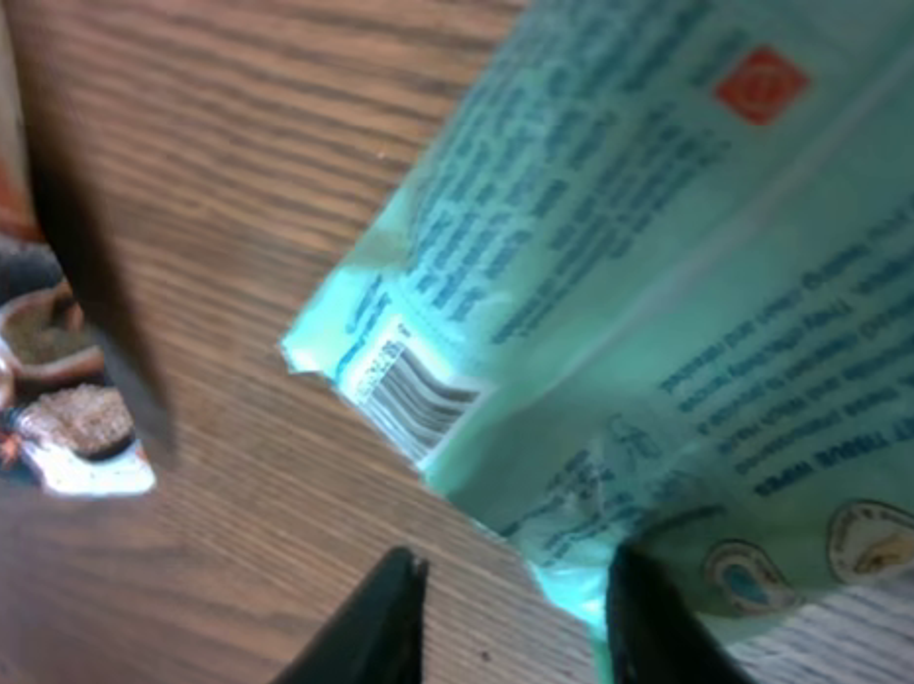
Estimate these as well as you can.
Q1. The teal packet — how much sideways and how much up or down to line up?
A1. Right by 2.3 cm and up by 4.4 cm.

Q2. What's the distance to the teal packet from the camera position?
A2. 7.3 cm.

